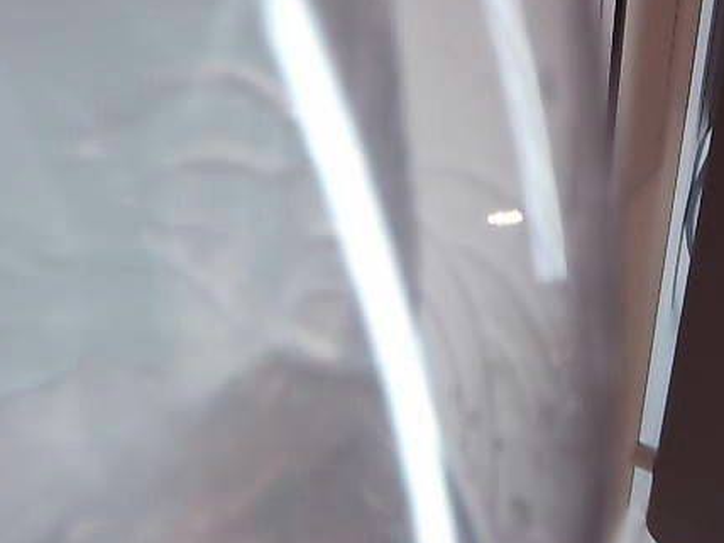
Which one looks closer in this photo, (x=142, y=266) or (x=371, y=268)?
(x=142, y=266)

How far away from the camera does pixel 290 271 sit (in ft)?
0.901

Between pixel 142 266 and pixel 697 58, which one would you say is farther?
pixel 697 58

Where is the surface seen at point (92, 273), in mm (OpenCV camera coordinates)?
(-74, 0, 208)

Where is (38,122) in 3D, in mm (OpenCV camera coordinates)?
(-77, -35, 180)

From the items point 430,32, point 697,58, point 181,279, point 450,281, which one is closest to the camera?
point 181,279

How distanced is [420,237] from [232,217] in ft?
0.368

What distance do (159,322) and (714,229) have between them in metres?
0.486

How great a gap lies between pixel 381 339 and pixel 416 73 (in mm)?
111

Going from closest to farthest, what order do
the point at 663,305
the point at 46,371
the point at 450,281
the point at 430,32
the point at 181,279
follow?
the point at 46,371 → the point at 181,279 → the point at 430,32 → the point at 450,281 → the point at 663,305

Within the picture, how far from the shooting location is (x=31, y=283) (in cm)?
19.4

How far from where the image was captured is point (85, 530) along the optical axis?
0.743ft

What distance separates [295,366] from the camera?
0.290m

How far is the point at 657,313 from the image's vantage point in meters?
0.649

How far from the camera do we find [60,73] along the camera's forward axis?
0.180m

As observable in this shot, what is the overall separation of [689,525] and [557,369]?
1.091 feet

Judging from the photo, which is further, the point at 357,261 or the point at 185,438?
the point at 357,261

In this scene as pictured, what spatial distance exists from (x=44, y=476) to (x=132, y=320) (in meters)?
0.050

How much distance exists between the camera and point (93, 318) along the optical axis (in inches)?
8.36

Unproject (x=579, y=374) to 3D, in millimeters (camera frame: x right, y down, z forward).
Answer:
(150, 72, 542)

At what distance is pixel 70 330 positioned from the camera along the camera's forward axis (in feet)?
0.679

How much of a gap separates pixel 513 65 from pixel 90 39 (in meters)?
0.216

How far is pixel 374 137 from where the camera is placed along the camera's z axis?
0.294m
